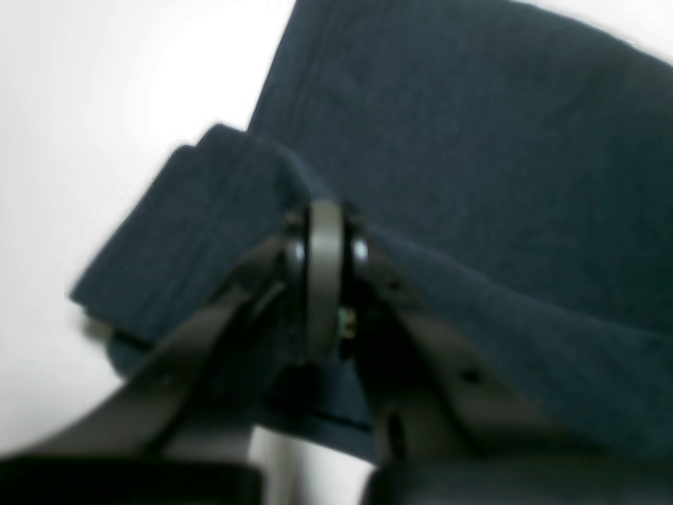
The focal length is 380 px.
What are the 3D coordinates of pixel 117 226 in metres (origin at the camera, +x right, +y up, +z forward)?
(-0.090, 0.011, 0.151)

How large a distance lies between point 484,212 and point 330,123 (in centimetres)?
7.9

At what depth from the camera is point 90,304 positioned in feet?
0.461

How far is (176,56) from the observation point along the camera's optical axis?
6.54 inches

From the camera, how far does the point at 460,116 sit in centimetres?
17.7

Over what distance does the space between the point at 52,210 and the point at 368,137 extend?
0.449 ft

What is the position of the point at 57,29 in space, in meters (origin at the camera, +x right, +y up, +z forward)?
(-0.124, 0.099, 0.162)

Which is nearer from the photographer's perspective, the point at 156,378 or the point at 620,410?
the point at 156,378

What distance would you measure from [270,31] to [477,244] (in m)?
0.133

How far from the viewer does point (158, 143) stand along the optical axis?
0.524 ft

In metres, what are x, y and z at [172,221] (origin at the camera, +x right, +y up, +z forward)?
(-0.065, 0.012, 0.147)

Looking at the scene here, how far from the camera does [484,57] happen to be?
182 mm

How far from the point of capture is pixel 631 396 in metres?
0.166

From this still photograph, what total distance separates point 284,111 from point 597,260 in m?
0.153

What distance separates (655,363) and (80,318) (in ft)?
0.795

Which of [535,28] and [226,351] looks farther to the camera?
[535,28]

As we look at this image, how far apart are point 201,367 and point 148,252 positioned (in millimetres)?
100

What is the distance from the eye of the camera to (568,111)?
18.3cm

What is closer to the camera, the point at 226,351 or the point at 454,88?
the point at 226,351

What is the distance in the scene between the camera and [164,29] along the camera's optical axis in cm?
16.8

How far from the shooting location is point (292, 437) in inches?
5.79
